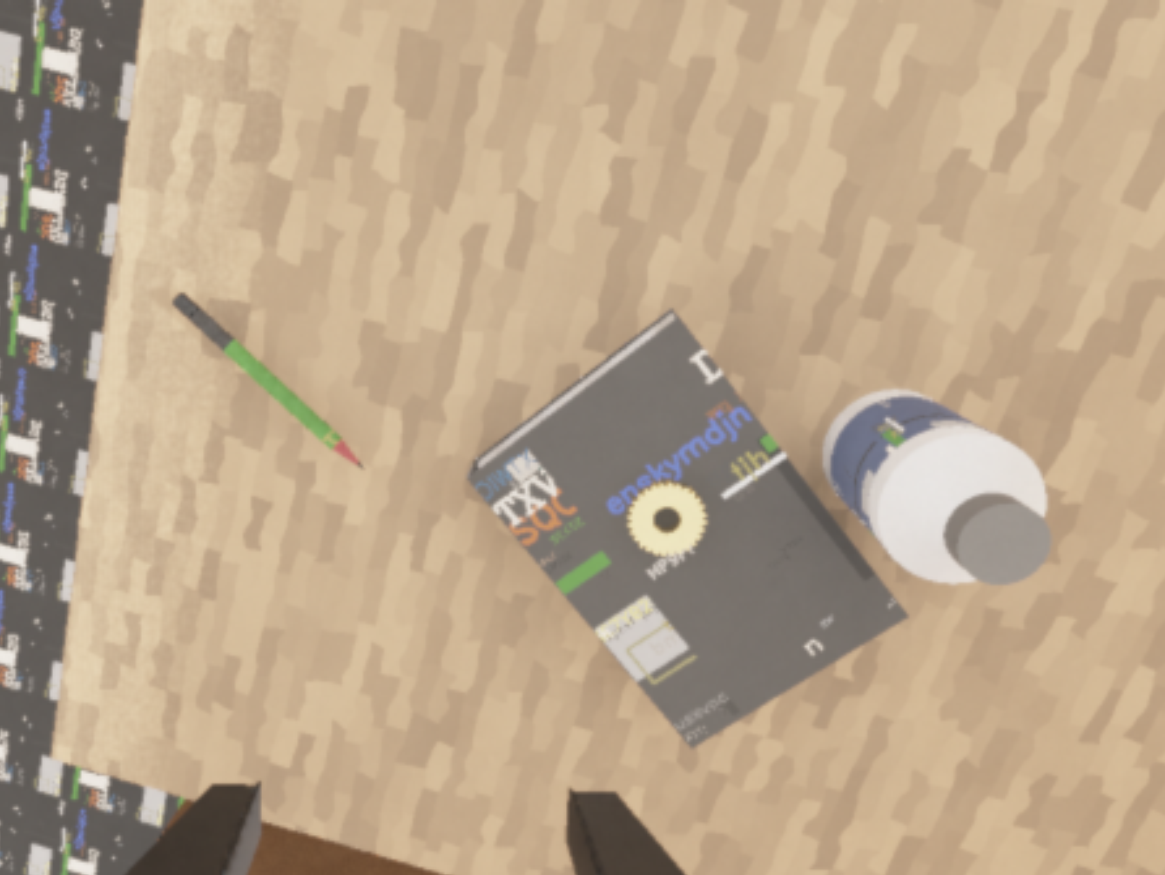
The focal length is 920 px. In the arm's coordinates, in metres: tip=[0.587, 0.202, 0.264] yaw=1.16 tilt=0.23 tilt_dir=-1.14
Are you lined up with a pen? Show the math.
Pen: pixel (262, 377)
Spot straight below the gripper: (530, 387)
Gap right in the image ≈ -0.131 m
Gap up in the image ≈ -0.002 m
Image right, in the arm's axes = (cos(yaw), sin(yaw)) = (cos(1.16), sin(1.16)) = (0.399, 0.917)
Image up, in the arm's axes = (-sin(yaw), cos(yaw)) = (-0.917, 0.399)
Move = gap right × image right + gap up × image up = -0.131 × (0.399, 0.917) + (-0.002) × (-0.917, 0.399) = (-0.050, -0.121) m
Target = tip + move = (0.587, 0.202) + (-0.050, -0.121) = (0.537, 0.081) m
Distance to move = √((-0.050)² + (-0.121)²) = 0.131 m
Lined up (within 0.02 m)? 0.131 ≥ 0.02, so no
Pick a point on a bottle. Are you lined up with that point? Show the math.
Bottle: pixel (939, 489)
Spot straight below the gripper: (530, 387)
Gap right in the image ≈ 0.155 m
Gap up in the image ≈ -0.009 m
Image right, in the arm's axes = (cos(yaw), sin(yaw)) = (cos(1.16), sin(1.16)) = (0.399, 0.917)
Image up, in the arm's axes = (-sin(yaw), cos(yaw)) = (-0.917, 0.399)
Move = gap right × image right + gap up × image up = 0.155 × (0.399, 0.917) + (-0.009) × (-0.917, 0.399) = (0.070, 0.139) m
Target = tip + move = (0.587, 0.202) + (0.070, 0.139) = (0.657, 0.341) m
Distance to move = √(0.070² + 0.139²) = 0.156 m
Lined up (within 0.02 m)? 0.156 ≥ 0.02, so no
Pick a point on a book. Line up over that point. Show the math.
Book: pixel (735, 578)
Spot straight below the gripper: (530, 387)
Gap right in the image ≈ 0.101 m
Gap up in the image ≈ -0.077 m
Image right, in the arm's axes = (cos(yaw), sin(yaw)) = (cos(1.16), sin(1.16)) = (0.399, 0.917)
Image up, in the arm's axes = (-sin(yaw), cos(yaw)) = (-0.917, 0.399)
Move = gap right × image right + gap up × image up = 0.101 × (0.399, 0.917) + (-0.077) × (-0.917, 0.399) = (0.111, 0.062) m
Target = tip + move = (0.587, 0.202) + (0.111, 0.062) = (0.698, 0.264) m
Distance to move = √(0.111² + 0.062²) = 0.127 m
Lined up already (within 0.02 m)? 0.127 ≥ 0.02, so no
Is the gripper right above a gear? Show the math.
Gear: pixel (672, 534)
Spot straight below the gripper: (530, 387)
Gap right in the image ≈ 0.070 m
Gap up in the image ≈ -0.055 m
Image right, in the arm's axes = (cos(yaw), sin(yaw)) = (cos(1.16), sin(1.16)) = (0.399, 0.917)
Image up, in the arm's axes = (-sin(yaw), cos(yaw)) = (-0.917, 0.399)
Move = gap right × image right + gap up × image up = 0.070 × (0.399, 0.917) + (-0.055) × (-0.917, 0.399) = (0.078, 0.042) m
Target = tip + move = (0.587, 0.202) + (0.078, 0.042) = (0.665, 0.244) m
Distance to move = √(0.078² + 0.042²) = 0.089 m
Lined up (within 0.02 m)? 0.089 ≥ 0.02, so no
